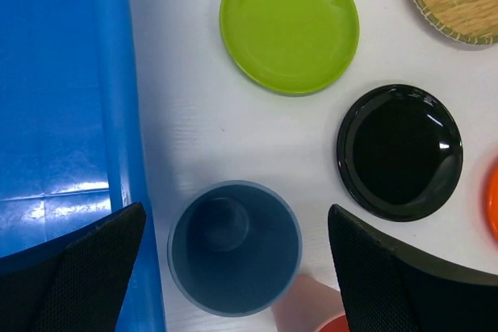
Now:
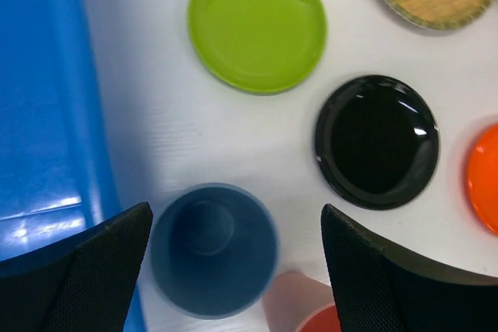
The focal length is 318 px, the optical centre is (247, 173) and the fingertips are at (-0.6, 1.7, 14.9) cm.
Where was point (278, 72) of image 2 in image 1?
[306, 74]
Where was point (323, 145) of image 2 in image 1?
[344, 151]
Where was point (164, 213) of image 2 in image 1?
[184, 207]
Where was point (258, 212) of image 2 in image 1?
[282, 212]
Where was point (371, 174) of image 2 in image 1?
[391, 184]
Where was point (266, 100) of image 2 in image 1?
[291, 101]
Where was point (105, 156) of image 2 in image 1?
[138, 145]
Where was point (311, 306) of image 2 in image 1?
[324, 311]
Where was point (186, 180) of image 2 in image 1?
[207, 175]
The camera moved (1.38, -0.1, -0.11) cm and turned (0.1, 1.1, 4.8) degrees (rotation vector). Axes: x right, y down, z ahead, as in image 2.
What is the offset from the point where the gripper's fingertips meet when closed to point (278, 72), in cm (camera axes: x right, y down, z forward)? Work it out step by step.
Match in image 1: (306, 74)
Lens distortion: small
Without the rotation = (306, 74) rotated by (-0.1, -1.1, -4.8) degrees = (291, 71)
Parallax in x = 291 - 278 = 13 px
Pixels from centre = 291 - 247 = 44 px
Depth = (focal length · move right - pixels from centre · move ahead) / parallax = (318 · 1.38 - 44 · (-0.11)) / 13 = (438.84 - (-4.84)) / 13 = 443.68 / 13 = 34.1 cm
Right of the camera = (x - centre x) · depth / focal length = (278 - 247) · 34.1 / 318 = 3.3 cm
Down from the camera = (y - centre y) · depth / focal length = (72 - 173) · 34.1 / 318 = -10.8 cm
Offset = (right, down, depth) - fingertips = (3.3, -10.8, 34.1) - (-0.6, 1.7, 14.9) = (3.9, -12.5, 19.2) cm
Between the fingers? no
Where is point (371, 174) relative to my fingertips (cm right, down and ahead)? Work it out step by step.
Match in image 1: (391, 184)
Lens distortion: small
Without the rotation = (391, 184) rotated by (-0.1, -1.1, -4.8) degrees = (384, 173)
Parallax in x = 384 - 371 = 13 px
Pixels from centre = 384 - 247 = 137 px
Depth = (focal length · move right - pixels from centre · move ahead) / parallax = (318 · 1.38 - 137 · (-0.11)) / 13 = (438.84 - (-15.07)) / 13 = 453.91 / 13 = 34.9 cm
Right of the camera ≈ 13.8 cm
Down from the camera ≈ 0.1 cm
Offset = (right, down, depth) - fingertips = (13.8, 0.1, 34.9) - (-0.6, 1.7, 14.9) = (14.4, -1.6, 20.0) cm
Between the fingers? no
